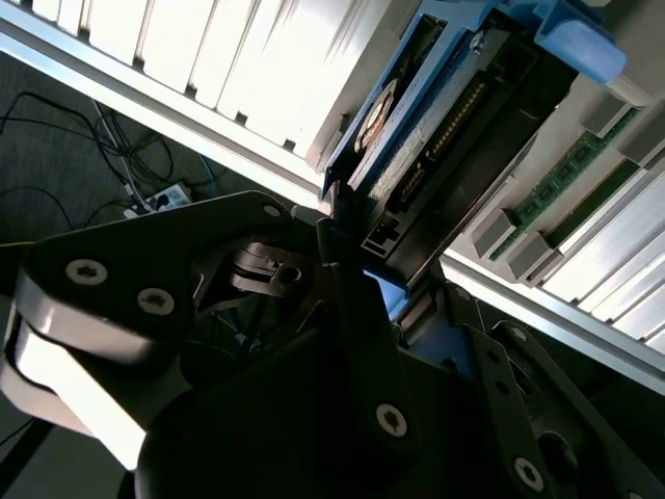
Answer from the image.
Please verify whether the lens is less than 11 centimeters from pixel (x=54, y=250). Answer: Yep.
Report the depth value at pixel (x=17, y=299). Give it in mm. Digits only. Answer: 71
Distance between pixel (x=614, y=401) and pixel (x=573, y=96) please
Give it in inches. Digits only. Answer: 65
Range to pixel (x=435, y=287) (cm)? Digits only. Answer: 13
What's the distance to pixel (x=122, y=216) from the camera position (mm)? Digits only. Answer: 1266
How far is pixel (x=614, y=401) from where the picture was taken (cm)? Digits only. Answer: 149
